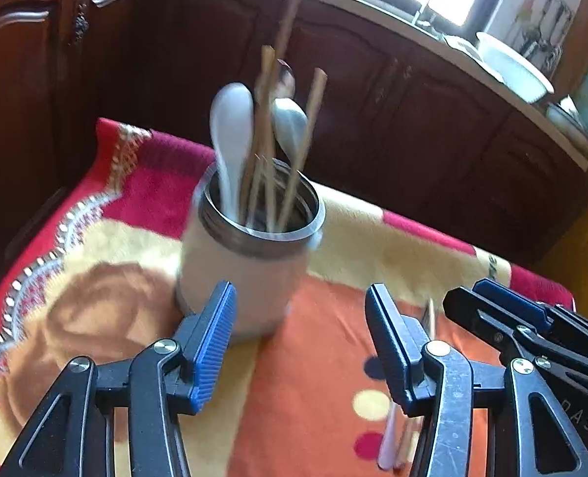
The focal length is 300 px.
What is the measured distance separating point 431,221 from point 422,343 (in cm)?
118.1

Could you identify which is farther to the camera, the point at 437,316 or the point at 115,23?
the point at 115,23

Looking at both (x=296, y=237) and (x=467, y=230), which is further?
(x=467, y=230)

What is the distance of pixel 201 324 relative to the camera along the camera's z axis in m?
0.091

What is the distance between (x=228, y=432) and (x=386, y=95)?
944mm

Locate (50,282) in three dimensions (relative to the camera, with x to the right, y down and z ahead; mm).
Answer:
(-229, 46, 216)

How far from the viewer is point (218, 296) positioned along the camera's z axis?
107 mm

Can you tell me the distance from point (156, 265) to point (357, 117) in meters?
0.842

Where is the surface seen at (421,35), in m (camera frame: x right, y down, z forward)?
(0.371, -0.583, 0.675)

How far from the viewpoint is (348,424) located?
0.747ft

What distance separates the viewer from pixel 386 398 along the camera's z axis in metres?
0.255

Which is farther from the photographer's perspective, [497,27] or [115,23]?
[497,27]

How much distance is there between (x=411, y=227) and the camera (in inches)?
14.11

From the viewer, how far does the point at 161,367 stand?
7.0 centimetres

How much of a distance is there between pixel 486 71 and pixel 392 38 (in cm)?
31.7

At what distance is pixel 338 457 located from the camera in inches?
8.02

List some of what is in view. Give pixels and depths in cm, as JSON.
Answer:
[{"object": "white spoon", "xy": [230, 129], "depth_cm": 18.0}, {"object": "metal spoon", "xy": [291, 126], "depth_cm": 20.8}, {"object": "chopstick", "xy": [430, 315], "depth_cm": 32.7}, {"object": "pink-white utensil", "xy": [389, 438], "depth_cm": 22.6}, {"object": "patterned cloth", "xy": [328, 413], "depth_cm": 23.1}, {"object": "white utensil jar", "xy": [245, 271], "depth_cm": 18.4}]

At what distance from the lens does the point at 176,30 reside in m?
0.764
